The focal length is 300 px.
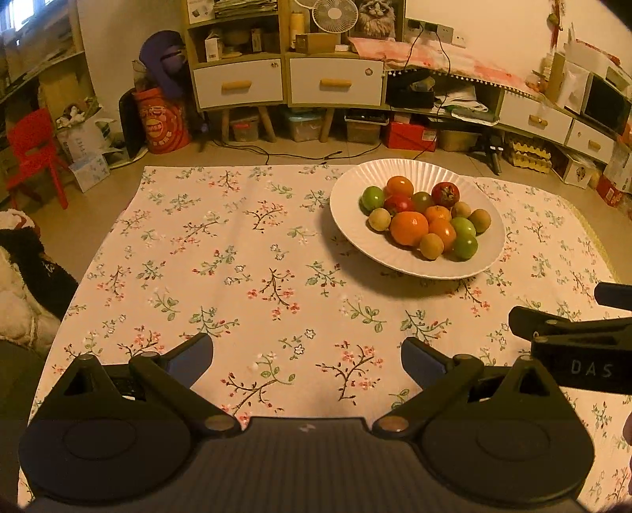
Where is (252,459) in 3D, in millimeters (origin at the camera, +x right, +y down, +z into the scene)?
(-11, 38, 49)

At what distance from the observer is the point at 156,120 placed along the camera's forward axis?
112.1cm

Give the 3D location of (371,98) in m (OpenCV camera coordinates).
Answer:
(0.262, -0.692, 1.024)

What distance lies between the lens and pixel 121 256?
33.1 centimetres

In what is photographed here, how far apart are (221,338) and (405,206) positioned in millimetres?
244

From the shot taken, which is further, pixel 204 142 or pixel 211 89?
pixel 204 142

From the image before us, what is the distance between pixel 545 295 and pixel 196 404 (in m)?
0.373

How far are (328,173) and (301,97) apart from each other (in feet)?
2.721

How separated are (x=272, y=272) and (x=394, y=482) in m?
0.276

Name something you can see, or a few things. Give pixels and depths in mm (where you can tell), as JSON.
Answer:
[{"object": "red chair", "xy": [32, 154]}, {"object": "floral tablecloth", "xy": [237, 257], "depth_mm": 321}, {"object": "white ribbed plate", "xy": [490, 233], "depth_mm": 293}]

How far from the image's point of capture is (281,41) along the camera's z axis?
86.3 centimetres

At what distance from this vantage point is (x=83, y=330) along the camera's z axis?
259mm

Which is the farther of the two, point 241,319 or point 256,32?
point 256,32

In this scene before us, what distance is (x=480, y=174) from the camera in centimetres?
107.2

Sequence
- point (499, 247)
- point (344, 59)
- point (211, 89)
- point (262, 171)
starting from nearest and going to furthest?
point (499, 247) < point (262, 171) < point (344, 59) < point (211, 89)

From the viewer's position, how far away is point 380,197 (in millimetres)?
330

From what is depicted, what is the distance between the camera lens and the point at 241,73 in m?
0.959

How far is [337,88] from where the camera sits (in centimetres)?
100.3
